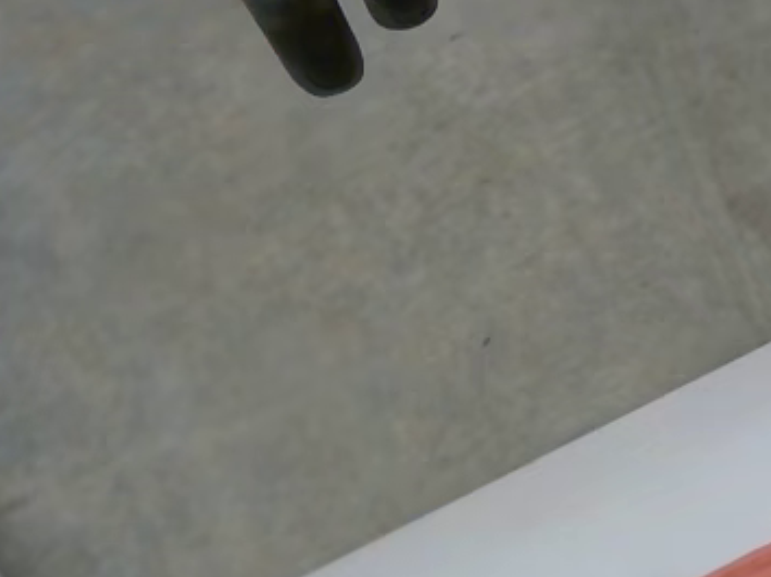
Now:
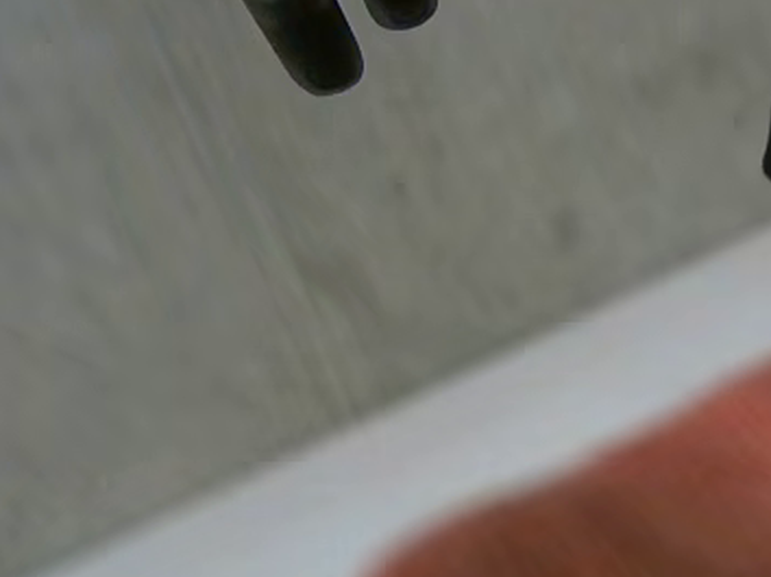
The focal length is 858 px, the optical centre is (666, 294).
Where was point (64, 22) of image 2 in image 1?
[556, 9]
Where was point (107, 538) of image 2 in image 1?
[594, 425]
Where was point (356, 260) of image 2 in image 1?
out of view
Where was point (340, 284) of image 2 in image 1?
[760, 217]
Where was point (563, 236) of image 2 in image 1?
out of view
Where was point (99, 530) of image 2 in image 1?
[588, 418]
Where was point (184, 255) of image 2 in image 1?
[642, 195]
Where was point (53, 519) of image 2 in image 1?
[557, 407]
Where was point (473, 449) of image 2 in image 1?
out of view
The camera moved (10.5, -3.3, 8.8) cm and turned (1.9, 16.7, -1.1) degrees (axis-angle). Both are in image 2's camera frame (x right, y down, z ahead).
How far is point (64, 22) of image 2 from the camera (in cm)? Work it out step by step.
Match in image 1: (556, 9)
Lens distortion: too large to triangulate
Estimated depth ≈ 51.9 cm
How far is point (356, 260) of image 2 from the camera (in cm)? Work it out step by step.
Match in image 1: out of view, so can't triangulate
Estimated depth ≈ 61.3 cm
